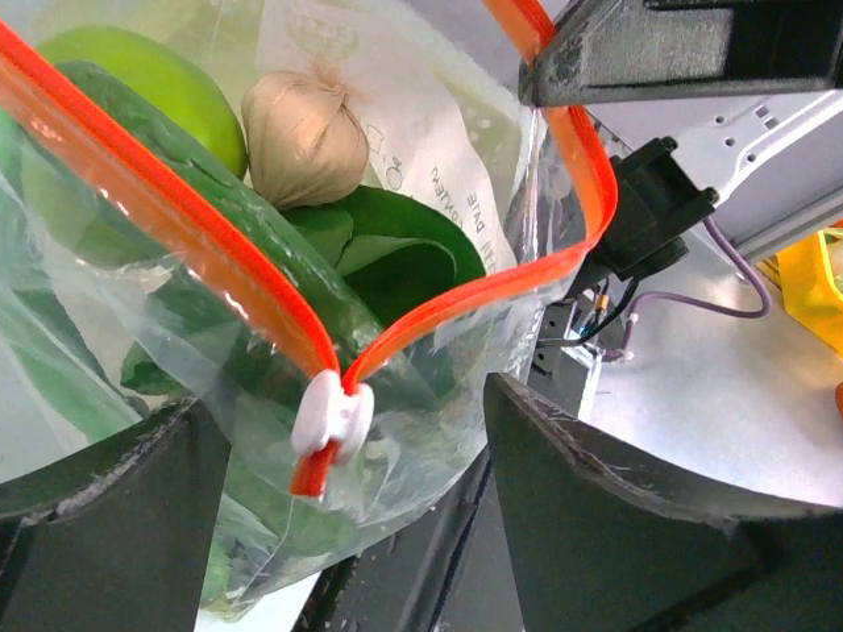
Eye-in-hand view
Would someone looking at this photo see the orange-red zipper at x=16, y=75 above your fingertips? yes
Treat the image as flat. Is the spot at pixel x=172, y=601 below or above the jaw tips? below
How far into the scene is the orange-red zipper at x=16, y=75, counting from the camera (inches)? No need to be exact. about 4 inches
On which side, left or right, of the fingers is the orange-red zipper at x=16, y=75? left
